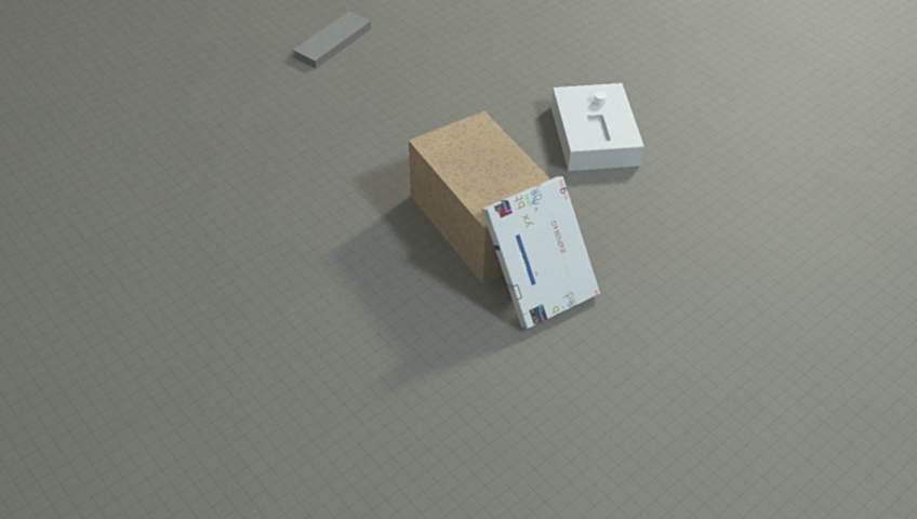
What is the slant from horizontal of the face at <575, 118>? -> 0 deg.
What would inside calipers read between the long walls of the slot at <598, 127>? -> 1.3cm.
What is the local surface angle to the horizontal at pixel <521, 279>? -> 51 deg.
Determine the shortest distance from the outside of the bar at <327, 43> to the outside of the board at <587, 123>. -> 18.0cm.
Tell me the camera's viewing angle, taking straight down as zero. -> 42 deg.
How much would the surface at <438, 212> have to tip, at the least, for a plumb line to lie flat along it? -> 0 deg.
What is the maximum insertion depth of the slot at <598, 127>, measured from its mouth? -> 0.4cm.
